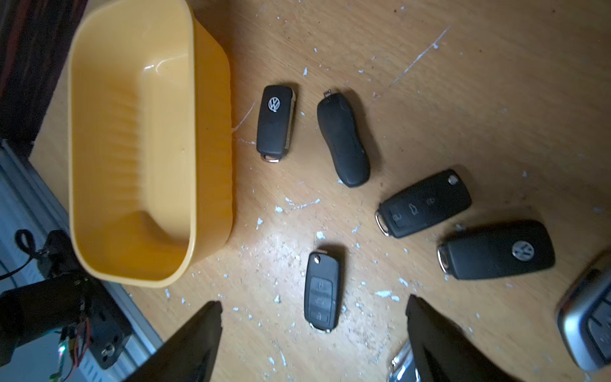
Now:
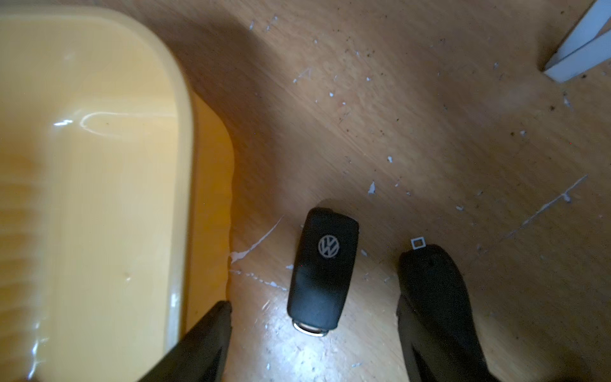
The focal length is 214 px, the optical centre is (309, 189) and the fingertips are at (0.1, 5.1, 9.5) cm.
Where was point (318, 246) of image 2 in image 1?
[268, 105]
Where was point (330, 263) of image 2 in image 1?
[276, 113]
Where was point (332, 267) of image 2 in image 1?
[276, 116]
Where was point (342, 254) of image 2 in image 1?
[282, 107]
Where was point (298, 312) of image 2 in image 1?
[261, 146]
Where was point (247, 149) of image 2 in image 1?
[234, 65]
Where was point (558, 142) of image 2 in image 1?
[428, 7]
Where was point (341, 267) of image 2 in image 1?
[282, 115]
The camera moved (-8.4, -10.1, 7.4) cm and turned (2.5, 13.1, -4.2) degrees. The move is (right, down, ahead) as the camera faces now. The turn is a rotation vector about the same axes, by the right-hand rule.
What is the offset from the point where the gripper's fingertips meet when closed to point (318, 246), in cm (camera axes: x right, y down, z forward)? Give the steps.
In image 1: (268, 105)
Lens distortion: small, but non-square pixels can throw off triangulation
Depth by eye ~ 12.1 cm
Right of the camera ~ 0.5 cm
Down from the camera ~ 3.0 cm
From the fingertips = (right, down, depth) - fingertips = (0.5, 3.0, 12.1) - (0.1, 5.1, 9.5) = (0.4, -2.1, 2.6) cm
Between the fingers? no
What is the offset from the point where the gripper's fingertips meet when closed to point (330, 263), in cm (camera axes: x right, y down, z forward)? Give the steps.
In image 1: (276, 113)
Lens distortion: small, but non-square pixels can throw off triangulation
Depth by eye ~ 12.0 cm
Right of the camera ~ 1.2 cm
Down from the camera ~ 3.9 cm
From the fingertips = (right, down, depth) - fingertips = (1.2, 3.9, 12.0) - (0.1, 5.1, 9.5) = (1.1, -1.2, 2.5) cm
Between the fingers? no
